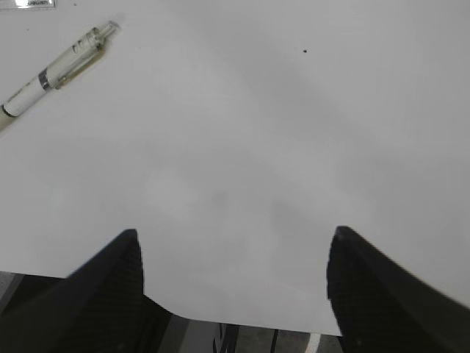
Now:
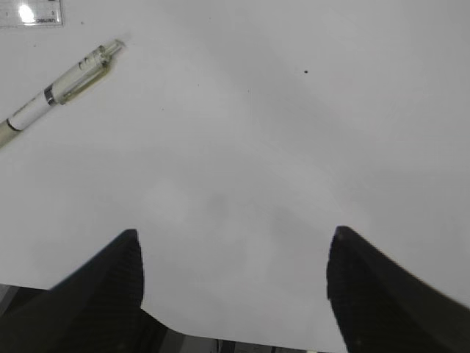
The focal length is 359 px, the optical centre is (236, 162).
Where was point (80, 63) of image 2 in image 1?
[74, 46]
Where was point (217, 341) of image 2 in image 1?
[220, 325]
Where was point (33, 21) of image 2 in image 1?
[26, 4]
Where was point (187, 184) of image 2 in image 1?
[187, 169]
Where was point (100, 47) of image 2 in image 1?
[94, 29]
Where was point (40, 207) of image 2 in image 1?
[39, 194]
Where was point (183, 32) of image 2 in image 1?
[178, 12]
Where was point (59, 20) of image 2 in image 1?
[51, 2]
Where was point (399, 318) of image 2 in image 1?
on the gripper
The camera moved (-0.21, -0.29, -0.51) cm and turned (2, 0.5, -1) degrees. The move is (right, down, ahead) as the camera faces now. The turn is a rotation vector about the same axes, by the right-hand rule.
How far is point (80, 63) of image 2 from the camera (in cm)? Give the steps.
Match in image 1: (74, 46)
Lens distortion: small
With the camera's turn undone = (74, 46) rotated by (-2, -0.5, 1) degrees = (74, 56)
Shift in y = 56 - 63 = -7 px, too small to triangulate
Depth by eye: about 24.0 cm
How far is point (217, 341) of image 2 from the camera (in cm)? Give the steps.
Match in image 1: (220, 325)
Lens distortion: small
With the camera's turn undone = (220, 325) rotated by (-2, -0.5, 1) degrees = (214, 340)
Shift in x = 214 - 217 = -3 px, too small to triangulate
Depth by eye: about 29.3 cm
